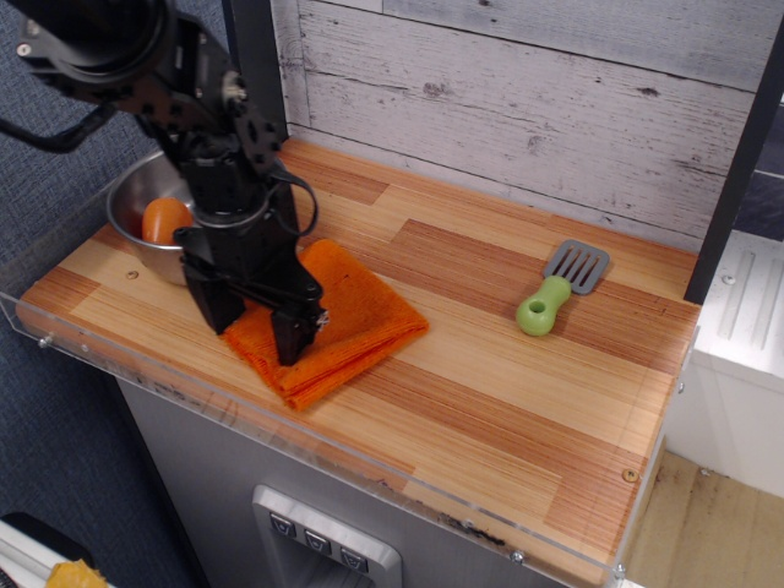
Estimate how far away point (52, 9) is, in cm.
22.5
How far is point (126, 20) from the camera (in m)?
0.24
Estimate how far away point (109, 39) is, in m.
0.24
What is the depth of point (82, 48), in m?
0.25
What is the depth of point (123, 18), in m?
0.24
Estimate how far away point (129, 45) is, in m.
0.24
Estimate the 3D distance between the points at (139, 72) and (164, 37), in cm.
1.5
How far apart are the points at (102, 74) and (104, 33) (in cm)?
1.9
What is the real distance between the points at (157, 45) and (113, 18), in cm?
2.0
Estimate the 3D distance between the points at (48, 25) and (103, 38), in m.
0.02
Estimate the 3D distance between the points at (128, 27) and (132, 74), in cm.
1.8
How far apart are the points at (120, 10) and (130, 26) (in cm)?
0.7
